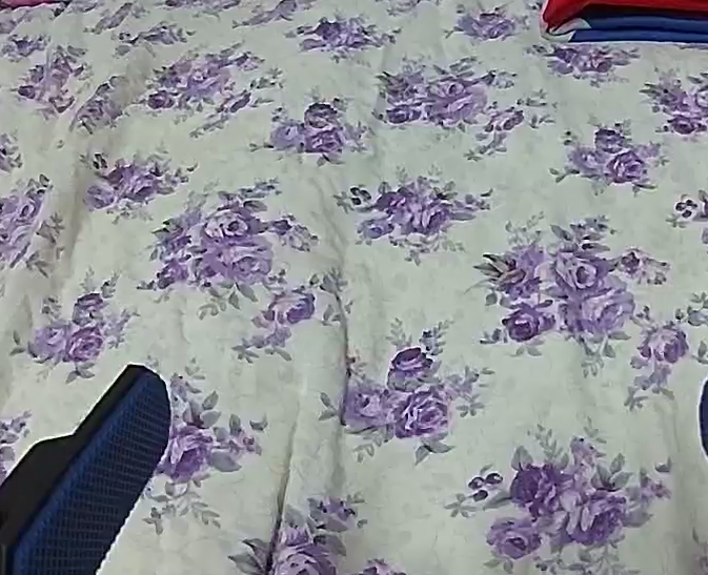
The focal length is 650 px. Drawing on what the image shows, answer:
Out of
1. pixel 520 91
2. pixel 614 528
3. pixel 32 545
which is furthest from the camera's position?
pixel 520 91

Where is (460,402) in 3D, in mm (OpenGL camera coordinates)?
(39, -43, -237)

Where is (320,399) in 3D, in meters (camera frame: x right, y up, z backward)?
(-0.013, -0.041, -0.234)

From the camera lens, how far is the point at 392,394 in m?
0.246

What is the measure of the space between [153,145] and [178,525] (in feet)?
0.773

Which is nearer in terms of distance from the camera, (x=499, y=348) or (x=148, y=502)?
(x=148, y=502)

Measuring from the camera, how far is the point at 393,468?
0.224 m

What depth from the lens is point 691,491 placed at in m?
0.192

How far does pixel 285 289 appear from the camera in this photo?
27.0 cm

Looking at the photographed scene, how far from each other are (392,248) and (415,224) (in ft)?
0.061

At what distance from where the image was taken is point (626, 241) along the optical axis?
272 mm

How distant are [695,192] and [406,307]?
0.153 metres

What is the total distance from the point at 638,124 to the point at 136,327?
278mm

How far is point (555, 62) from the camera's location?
375 millimetres

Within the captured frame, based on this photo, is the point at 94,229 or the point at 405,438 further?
the point at 94,229

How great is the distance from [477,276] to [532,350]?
0.146ft

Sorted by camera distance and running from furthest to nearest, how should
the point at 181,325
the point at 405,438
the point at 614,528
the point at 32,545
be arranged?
the point at 181,325 > the point at 405,438 > the point at 614,528 > the point at 32,545

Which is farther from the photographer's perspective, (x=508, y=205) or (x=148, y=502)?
(x=508, y=205)

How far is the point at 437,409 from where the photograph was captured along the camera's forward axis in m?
0.238

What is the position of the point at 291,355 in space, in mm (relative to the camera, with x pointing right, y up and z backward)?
(-24, -27, -251)

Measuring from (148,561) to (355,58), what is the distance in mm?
311

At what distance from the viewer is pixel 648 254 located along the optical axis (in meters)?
0.264

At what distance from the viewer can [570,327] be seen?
0.248 metres
